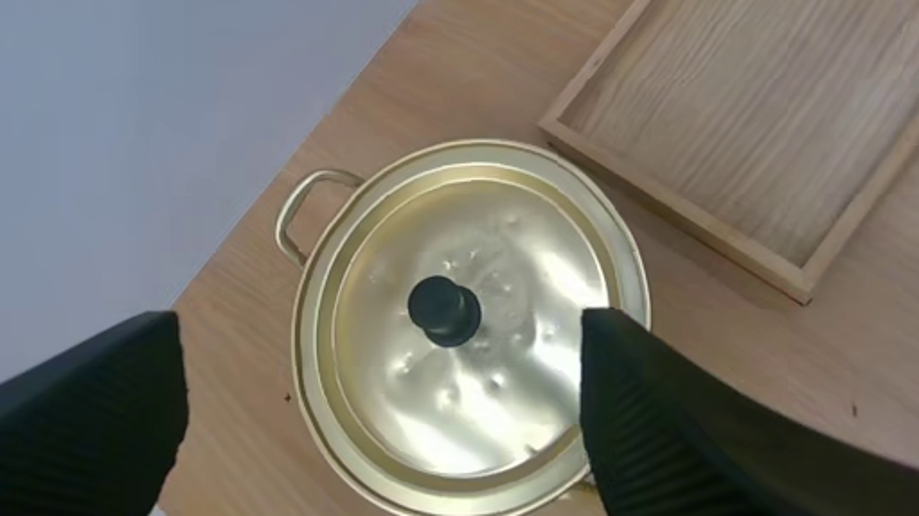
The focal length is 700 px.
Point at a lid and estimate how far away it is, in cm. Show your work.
Pixel: (495, 329)
Opposite edges: (387, 510), (533, 146)
Span in the image = sqrt((533 - 387)**2 + (510 - 146)**2) = 392 px
Actual span ~ 17.0 cm
Distance from the camera = focal length * actual span / span in the image = 700 * 17.0 / 392 = 30.4 cm
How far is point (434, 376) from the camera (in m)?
0.302
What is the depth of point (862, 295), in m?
0.319
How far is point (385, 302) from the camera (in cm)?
32.7
